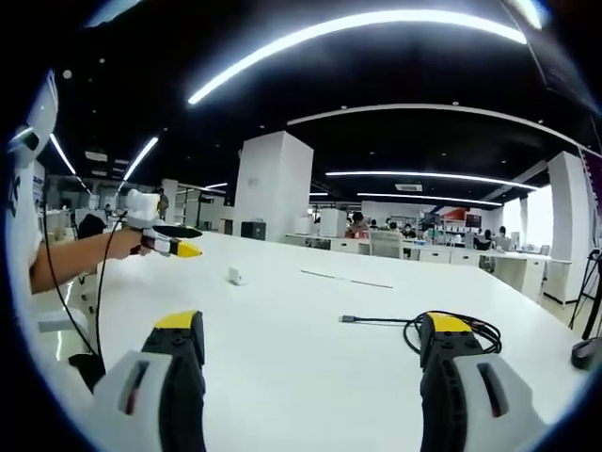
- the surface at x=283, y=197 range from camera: 3.4 meters
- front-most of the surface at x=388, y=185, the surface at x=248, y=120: The surface at x=248, y=120
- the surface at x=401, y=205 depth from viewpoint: 5.2 meters
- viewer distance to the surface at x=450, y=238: 5.0 meters
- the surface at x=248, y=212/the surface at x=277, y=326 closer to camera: The surface at x=277, y=326
